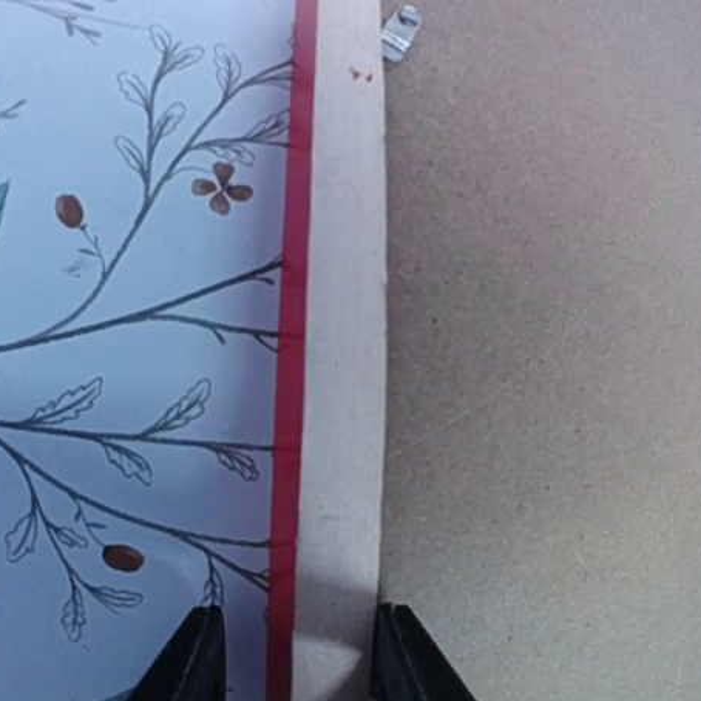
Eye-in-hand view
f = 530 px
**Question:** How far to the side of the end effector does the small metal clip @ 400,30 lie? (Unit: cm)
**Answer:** Best guess: 2.7cm right.

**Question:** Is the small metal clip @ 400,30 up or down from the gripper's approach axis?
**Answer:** Shift up.

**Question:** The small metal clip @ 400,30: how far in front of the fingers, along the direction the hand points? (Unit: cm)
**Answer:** About 8.3cm, forward only.

